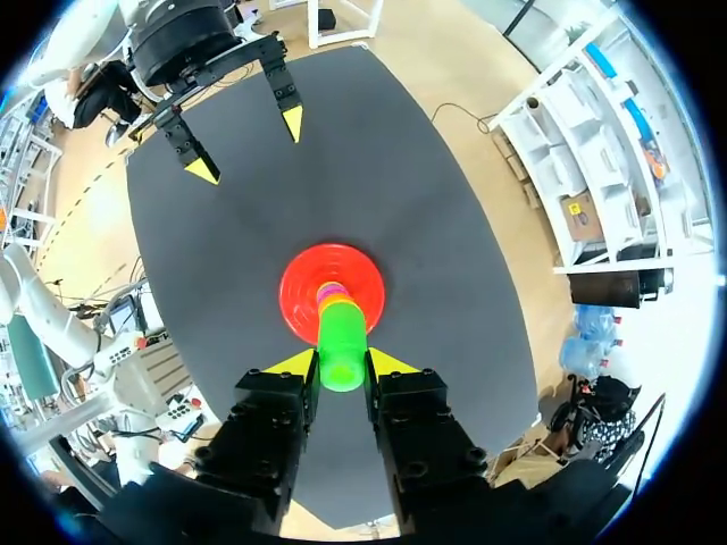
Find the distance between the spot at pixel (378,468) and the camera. About 383 millimeters.
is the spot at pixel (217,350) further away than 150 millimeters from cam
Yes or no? Yes
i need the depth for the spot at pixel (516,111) The depth is 996 millimeters.
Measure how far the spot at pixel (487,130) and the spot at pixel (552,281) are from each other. 1103 millimeters or so.
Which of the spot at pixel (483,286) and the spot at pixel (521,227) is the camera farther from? I'd go with the spot at pixel (521,227).
